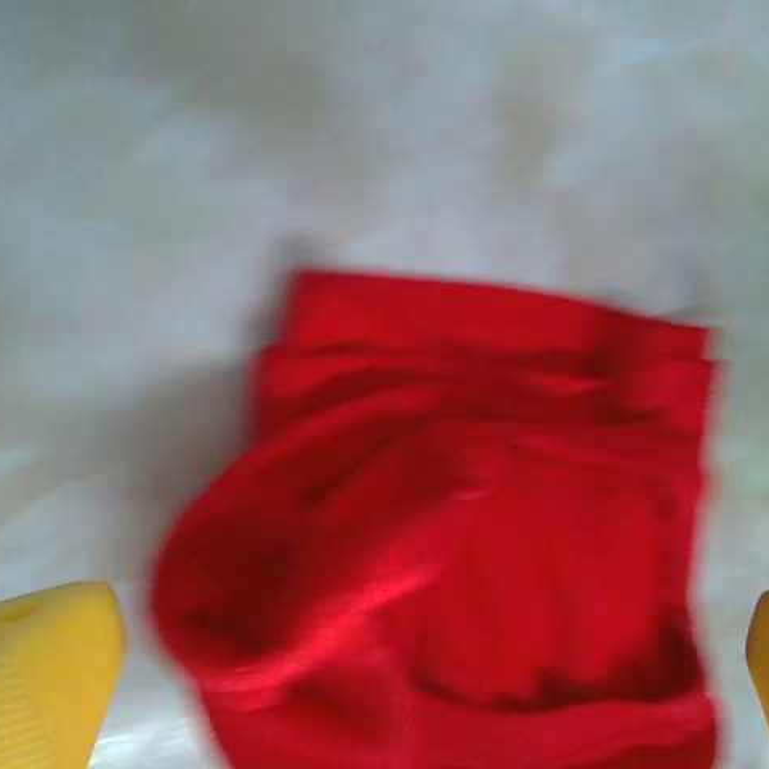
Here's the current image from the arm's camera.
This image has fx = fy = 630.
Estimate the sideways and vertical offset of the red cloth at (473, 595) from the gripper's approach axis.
right 1.3 centimetres and down 8.1 centimetres
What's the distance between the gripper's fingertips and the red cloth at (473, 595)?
about 12.1 centimetres
